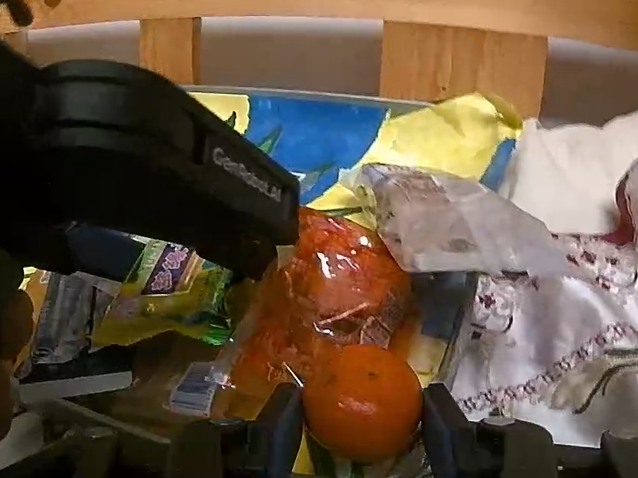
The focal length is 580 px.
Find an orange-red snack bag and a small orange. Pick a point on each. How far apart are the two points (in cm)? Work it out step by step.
Orange-red snack bag: pixel (332, 283), depth ≈ 21.9 cm
Small orange: pixel (363, 402), depth ≈ 12.6 cm
Offset in the image plane ≈ 2.5 cm
Depth offset = 21.9 − 12.6 = 9.3 cm
Distance = √(offset in the image plane² + depth offset²) = √(2.5² + 9.3²) = 9.6 cm
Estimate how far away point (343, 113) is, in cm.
36.6
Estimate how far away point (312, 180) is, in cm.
34.6
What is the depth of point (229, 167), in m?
0.14
